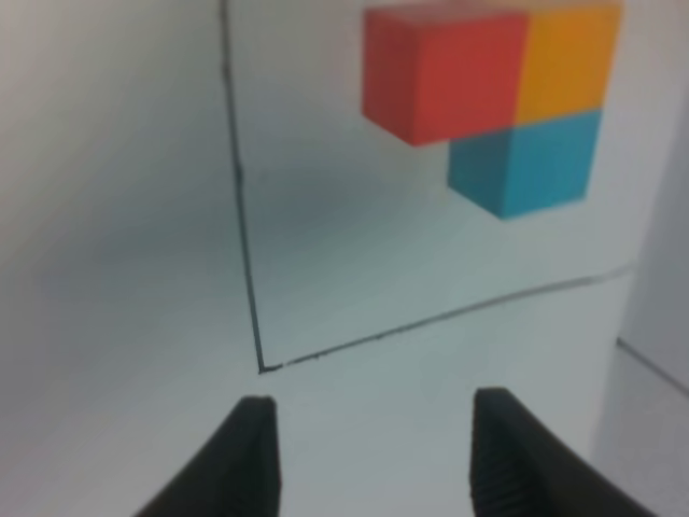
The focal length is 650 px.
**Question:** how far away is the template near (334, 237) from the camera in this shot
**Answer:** Maybe 25.3 cm.

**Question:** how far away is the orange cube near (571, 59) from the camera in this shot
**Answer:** Maybe 22.6 cm.

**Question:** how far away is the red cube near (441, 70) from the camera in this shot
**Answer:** Maybe 20.6 cm.

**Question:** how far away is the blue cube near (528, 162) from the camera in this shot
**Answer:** Maybe 24.2 cm.

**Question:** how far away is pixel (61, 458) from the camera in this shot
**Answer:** Maybe 23.8 cm.

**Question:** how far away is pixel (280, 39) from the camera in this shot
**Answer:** Maybe 21.5 cm.

